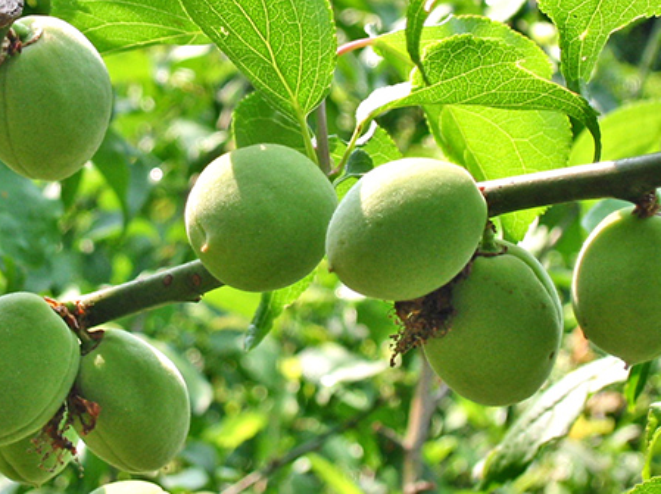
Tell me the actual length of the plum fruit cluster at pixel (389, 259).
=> about 86 millimetres
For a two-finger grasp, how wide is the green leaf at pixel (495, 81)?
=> about 30 millimetres
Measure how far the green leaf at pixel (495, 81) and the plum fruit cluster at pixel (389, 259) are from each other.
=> about 57 millimetres
